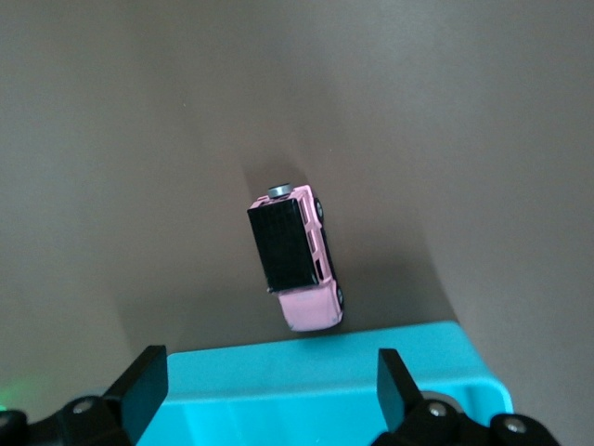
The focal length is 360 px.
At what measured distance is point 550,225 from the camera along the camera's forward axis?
281 mm

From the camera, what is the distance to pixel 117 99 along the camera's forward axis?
348 millimetres

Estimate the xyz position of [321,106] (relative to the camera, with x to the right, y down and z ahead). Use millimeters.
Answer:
(19, -100, 305)

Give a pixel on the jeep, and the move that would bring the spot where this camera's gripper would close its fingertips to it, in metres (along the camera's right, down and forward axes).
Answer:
(295, 261), offset (0.008, -0.031, 0.113)

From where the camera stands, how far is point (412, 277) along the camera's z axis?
0.313 m

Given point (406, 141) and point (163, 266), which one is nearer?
point (406, 141)

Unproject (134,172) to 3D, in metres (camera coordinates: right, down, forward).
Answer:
(-0.165, -0.052, 0.357)

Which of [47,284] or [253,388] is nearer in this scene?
[253,388]

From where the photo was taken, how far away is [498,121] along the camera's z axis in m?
0.277

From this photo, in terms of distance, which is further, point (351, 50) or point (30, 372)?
point (30, 372)

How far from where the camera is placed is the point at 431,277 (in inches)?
12.18

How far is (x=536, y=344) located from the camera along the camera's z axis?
29.9cm

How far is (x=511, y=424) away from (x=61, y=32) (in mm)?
454

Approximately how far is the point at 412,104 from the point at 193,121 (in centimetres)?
19.5

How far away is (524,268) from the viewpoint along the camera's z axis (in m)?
0.291

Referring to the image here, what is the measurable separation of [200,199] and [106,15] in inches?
7.63

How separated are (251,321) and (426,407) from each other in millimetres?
268

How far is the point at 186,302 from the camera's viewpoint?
1.212ft
